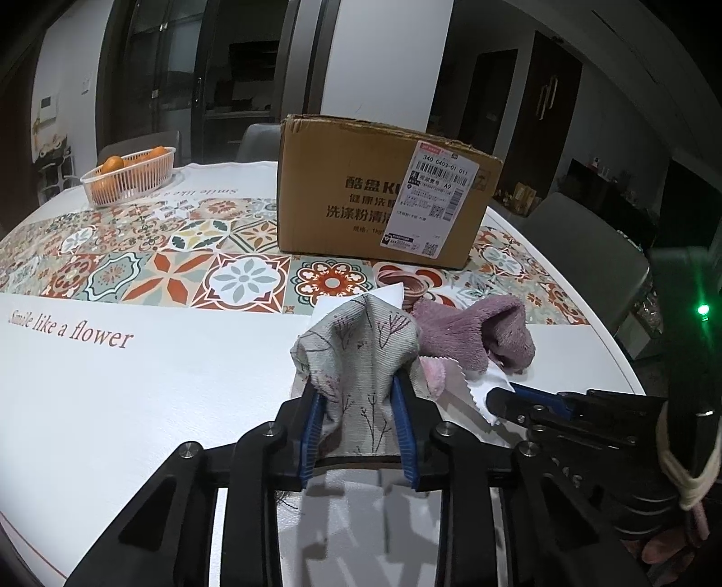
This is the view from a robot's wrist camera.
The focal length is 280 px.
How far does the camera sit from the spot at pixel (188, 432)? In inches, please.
5.5 in

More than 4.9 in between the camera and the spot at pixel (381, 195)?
yes

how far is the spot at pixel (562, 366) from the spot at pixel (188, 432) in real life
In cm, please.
34.4 cm

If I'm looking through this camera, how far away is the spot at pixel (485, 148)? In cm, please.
241.4 cm

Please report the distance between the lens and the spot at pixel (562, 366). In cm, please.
23.6 cm

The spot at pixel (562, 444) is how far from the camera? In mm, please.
84 mm

